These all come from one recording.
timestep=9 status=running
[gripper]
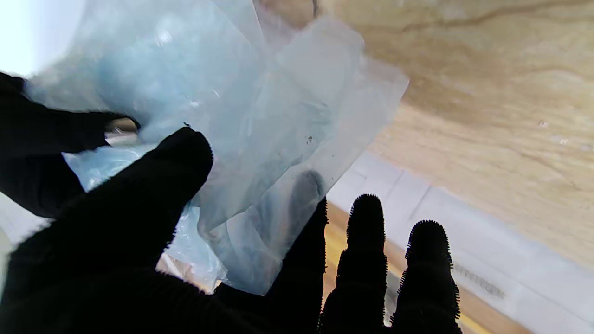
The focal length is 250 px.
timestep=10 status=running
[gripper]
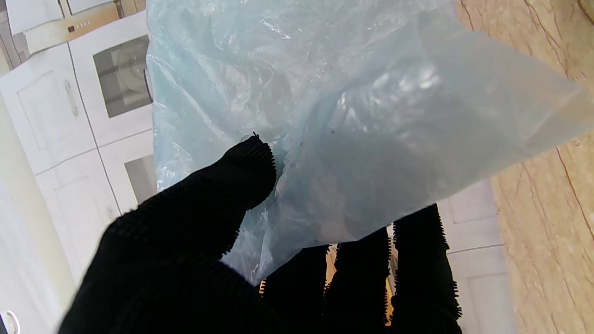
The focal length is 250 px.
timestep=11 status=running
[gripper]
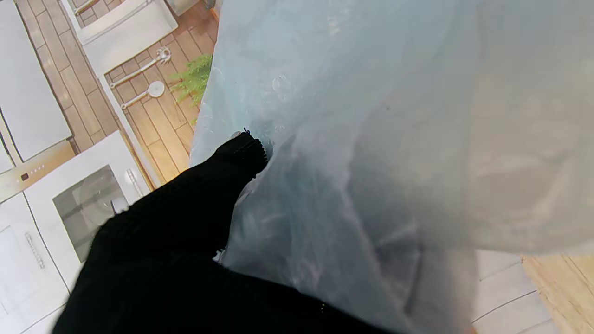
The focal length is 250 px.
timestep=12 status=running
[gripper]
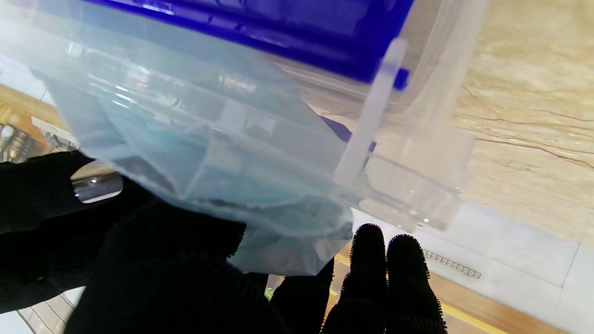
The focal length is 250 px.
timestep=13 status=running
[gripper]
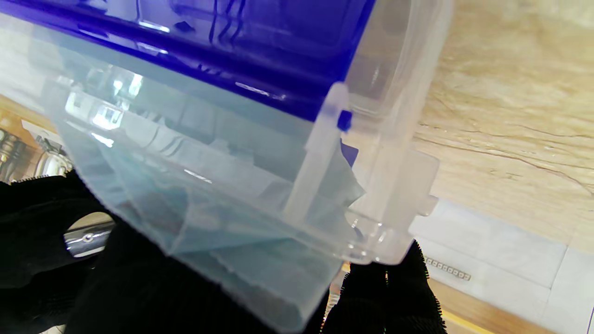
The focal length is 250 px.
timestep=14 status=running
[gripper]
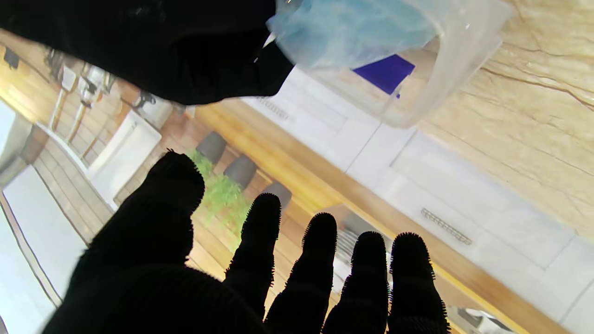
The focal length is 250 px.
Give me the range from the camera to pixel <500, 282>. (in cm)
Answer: 35.2 cm.
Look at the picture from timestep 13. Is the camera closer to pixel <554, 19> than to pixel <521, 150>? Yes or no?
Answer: Yes.
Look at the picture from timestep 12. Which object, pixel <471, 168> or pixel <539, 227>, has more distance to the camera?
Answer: Pixel <539, 227>.
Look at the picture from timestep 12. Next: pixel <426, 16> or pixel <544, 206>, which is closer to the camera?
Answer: Pixel <426, 16>.
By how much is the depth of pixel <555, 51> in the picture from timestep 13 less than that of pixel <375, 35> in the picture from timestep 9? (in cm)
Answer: 10.5 cm.
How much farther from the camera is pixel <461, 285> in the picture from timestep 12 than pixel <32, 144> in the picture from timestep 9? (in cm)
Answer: 22.3 cm.
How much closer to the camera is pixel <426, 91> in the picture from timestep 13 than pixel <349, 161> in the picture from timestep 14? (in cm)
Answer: 31.3 cm.
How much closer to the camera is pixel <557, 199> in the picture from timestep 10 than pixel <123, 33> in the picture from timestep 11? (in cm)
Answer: 21.1 cm.
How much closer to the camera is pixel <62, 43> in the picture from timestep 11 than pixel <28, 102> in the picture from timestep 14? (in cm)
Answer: 12.2 cm.
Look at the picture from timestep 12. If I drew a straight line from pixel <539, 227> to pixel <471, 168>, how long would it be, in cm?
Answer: 18.6 cm.
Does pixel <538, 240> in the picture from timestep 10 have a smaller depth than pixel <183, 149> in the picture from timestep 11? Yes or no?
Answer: Yes.
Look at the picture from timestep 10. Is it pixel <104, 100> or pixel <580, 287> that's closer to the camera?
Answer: Pixel <580, 287>.
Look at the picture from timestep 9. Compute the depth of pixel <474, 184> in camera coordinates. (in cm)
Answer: 30.0 cm.
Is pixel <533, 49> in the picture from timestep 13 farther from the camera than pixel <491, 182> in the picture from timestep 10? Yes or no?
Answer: No.
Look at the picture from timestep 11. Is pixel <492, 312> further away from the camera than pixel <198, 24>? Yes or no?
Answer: No.
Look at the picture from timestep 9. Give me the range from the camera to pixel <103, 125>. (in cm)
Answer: 12.9 cm.
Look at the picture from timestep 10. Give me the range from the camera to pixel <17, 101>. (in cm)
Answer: 53.0 cm.
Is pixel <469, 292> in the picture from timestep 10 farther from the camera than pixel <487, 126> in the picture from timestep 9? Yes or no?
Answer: Yes.
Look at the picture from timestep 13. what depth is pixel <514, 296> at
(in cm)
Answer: 33.0 cm.
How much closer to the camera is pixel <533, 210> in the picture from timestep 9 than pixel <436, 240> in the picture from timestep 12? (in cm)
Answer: 9.8 cm.
